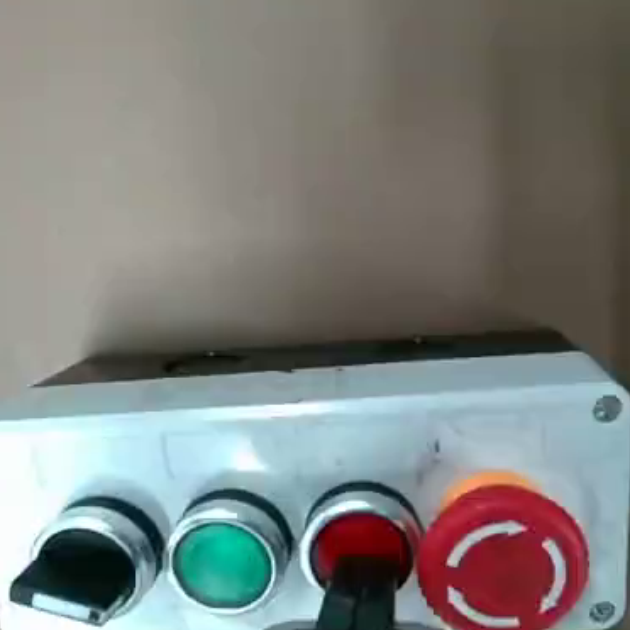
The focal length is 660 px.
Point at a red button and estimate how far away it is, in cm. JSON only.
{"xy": [503, 558], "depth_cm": 14.6}
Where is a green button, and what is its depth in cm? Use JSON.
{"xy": [221, 561], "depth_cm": 15.7}
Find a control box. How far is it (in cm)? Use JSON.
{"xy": [160, 502], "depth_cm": 16.5}
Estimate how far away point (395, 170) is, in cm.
20.6
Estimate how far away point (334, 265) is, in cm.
21.4
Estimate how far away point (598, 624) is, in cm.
17.7
